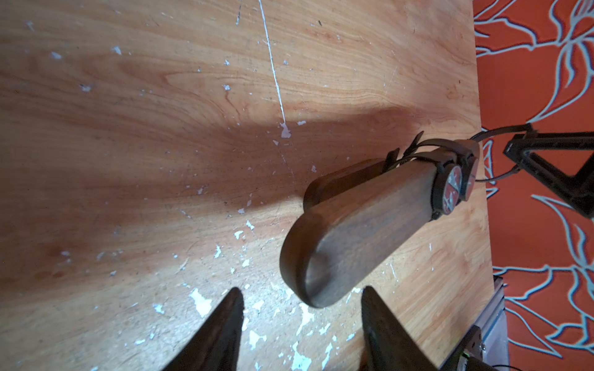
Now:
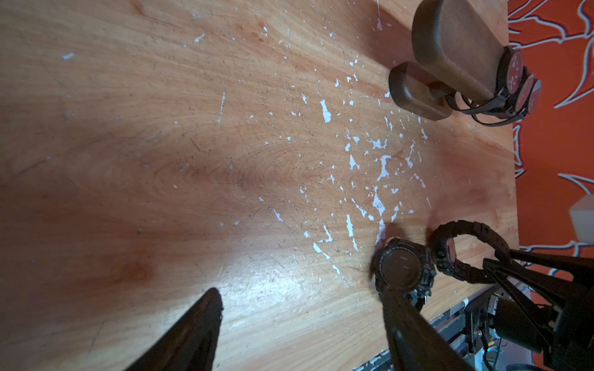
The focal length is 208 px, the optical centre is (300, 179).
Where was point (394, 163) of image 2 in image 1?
hidden
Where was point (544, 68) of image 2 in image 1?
[514, 78]
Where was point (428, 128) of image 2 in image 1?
hidden
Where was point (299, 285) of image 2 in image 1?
out of view
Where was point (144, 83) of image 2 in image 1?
out of view
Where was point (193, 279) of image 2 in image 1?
out of view
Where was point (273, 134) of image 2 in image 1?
out of view
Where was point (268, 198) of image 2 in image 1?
out of view
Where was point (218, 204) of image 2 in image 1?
out of view
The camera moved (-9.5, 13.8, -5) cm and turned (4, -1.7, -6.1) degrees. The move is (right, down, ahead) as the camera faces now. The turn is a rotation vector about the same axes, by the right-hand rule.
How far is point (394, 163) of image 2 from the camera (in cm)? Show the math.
Match in image 1: hidden, so can't triangulate
Depth by eye ~ 24.4 cm
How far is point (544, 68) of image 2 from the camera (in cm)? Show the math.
Match in image 1: (514, 78)
Lens distortion: small, but non-square pixels can throw off triangulation
Depth by eye ~ 55.7 cm
